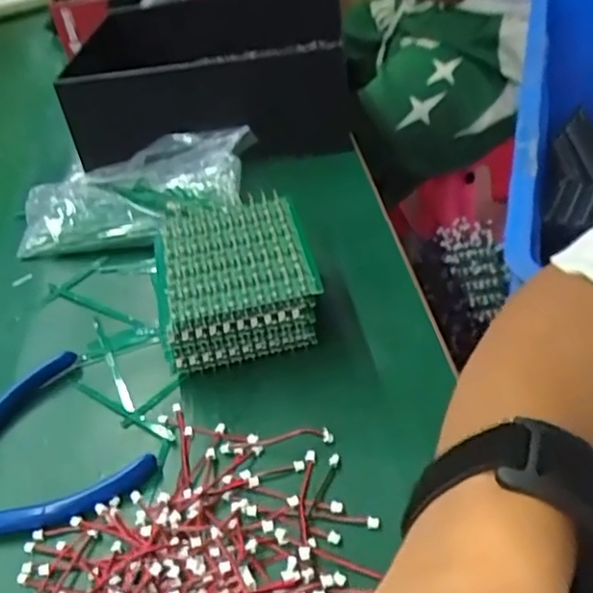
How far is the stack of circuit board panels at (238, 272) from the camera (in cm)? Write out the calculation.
Opposite edges: (235, 204), (235, 364)
True span ≈ 9.4 cm
Span in the image = 364 - 204 = 160 px
Focal length ≈ 650 px
Distance = focal length × true span / span in the image = 650 × 9.4 / 160 = 38.2 cm
